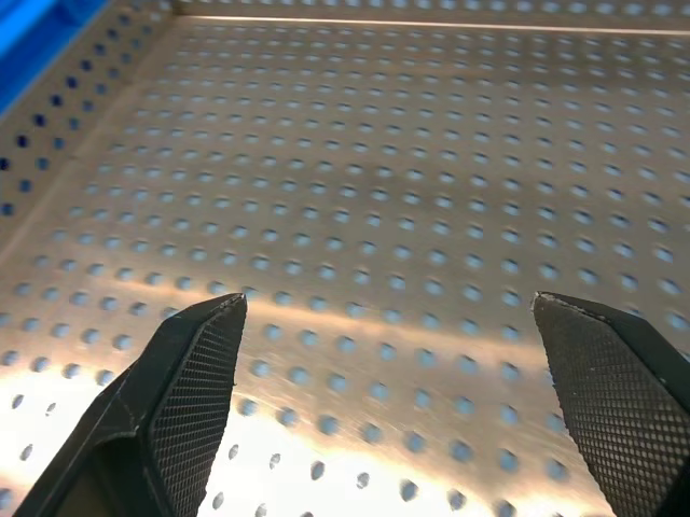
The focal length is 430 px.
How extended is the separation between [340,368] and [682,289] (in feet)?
0.496

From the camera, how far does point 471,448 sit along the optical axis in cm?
15.6

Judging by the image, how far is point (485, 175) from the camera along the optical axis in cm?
22.5

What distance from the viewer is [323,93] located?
0.271 m

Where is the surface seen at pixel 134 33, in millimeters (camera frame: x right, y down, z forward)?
(-140, -153, 290)

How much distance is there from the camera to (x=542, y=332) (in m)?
0.099

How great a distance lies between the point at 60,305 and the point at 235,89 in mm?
168

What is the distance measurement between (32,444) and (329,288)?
0.459 feet

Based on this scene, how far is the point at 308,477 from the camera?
157 millimetres

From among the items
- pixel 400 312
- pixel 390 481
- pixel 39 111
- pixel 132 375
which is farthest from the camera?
pixel 39 111

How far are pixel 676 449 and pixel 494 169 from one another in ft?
0.608

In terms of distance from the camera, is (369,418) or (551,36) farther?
(551,36)

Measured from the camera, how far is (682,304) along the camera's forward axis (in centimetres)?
17.8

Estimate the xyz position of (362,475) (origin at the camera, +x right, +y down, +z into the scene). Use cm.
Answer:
(0.9, 8.1, 15.6)

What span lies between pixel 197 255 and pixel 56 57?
15.0 centimetres

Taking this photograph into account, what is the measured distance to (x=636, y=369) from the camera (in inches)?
2.66

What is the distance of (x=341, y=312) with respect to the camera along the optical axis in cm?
19.1

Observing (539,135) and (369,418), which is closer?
(369,418)

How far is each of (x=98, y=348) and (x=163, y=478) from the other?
15.7cm

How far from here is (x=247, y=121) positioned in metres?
0.265

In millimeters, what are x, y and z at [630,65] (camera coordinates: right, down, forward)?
(179, -117, 258)

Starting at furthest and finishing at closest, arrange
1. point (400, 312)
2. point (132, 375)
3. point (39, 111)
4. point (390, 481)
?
point (39, 111) > point (400, 312) > point (390, 481) > point (132, 375)

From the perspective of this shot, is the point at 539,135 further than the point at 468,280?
Yes
